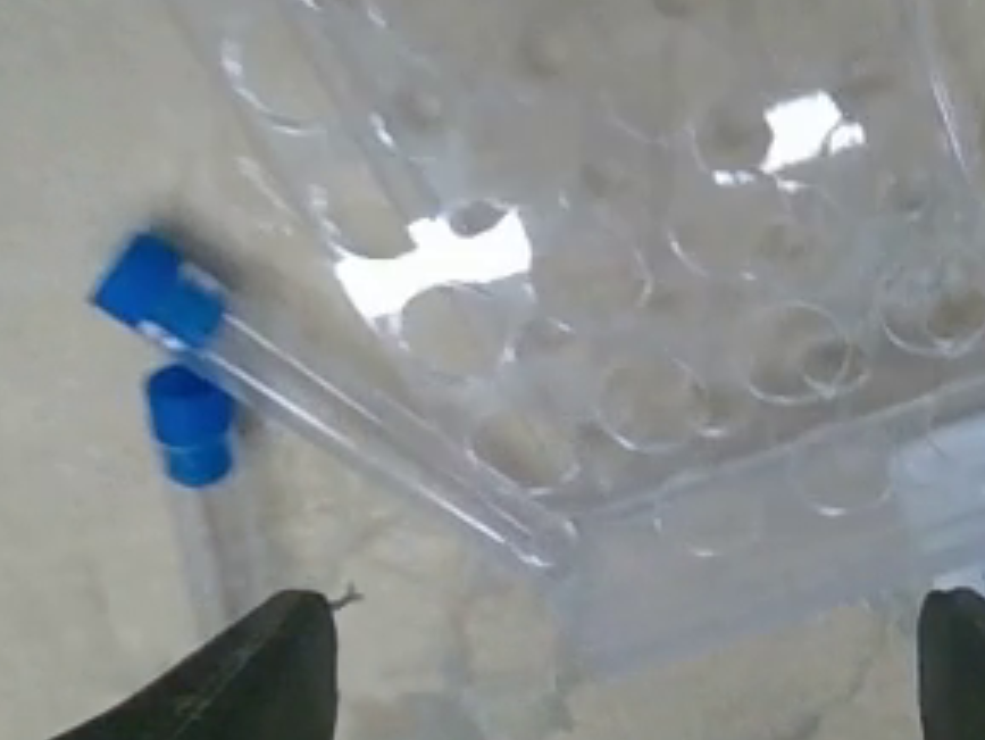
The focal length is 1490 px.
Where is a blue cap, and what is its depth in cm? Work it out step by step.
Position in the image: (158, 291)
Edges: (118, 261), (208, 334)
Size in pixels = √((208 − 118)² + (334 − 261)²) = 116 px
True size ≈ 1.6 cm
Distance = focal length × true size ÷ size in pixels = 1490 × 1.6 ÷ 116 = 20.6 cm
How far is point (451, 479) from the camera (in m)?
0.239
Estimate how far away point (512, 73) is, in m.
0.200
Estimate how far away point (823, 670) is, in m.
0.258
